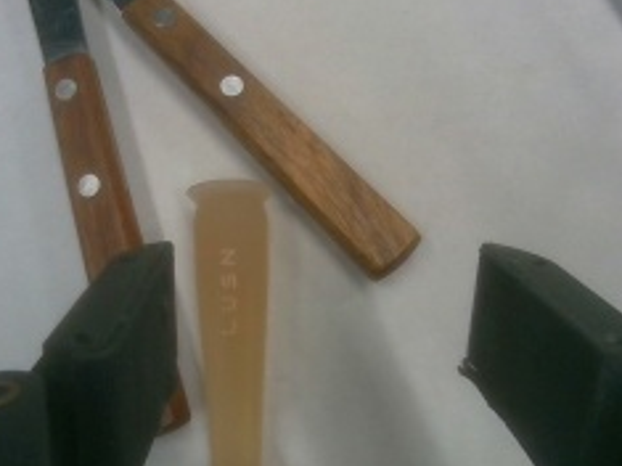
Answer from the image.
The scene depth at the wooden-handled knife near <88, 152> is 14.1 cm.
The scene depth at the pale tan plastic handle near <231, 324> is 12.8 cm.
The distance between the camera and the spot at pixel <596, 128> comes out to 16.1 cm.
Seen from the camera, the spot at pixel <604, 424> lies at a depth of 7.2 cm.
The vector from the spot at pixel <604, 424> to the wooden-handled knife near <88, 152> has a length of 12.2 cm.
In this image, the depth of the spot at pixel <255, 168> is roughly 15.3 cm.
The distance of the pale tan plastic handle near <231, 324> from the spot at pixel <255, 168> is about 4.5 cm.
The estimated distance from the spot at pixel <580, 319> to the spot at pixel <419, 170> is 8.5 cm.
